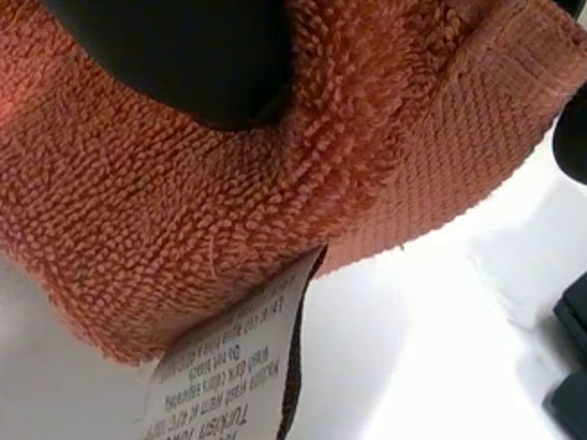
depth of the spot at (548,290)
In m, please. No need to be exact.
Close to 0.38 m.

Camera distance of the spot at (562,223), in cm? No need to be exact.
45 cm.

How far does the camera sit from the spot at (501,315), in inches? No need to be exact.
It's about 13 in away.

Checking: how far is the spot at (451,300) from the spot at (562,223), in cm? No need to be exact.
approx 17 cm

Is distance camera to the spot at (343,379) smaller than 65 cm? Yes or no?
Yes.

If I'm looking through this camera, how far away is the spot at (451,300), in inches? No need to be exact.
It's roughly 13 in from the lens.

